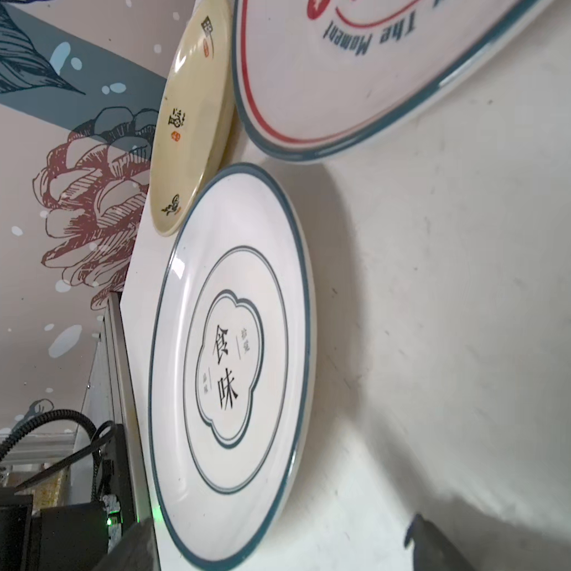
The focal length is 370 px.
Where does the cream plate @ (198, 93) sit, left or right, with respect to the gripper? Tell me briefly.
Confirmed: left.
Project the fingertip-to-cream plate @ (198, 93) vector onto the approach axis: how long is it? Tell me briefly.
The cream plate @ (198, 93): 272 mm.
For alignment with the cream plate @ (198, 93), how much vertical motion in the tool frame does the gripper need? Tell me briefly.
109 mm up.
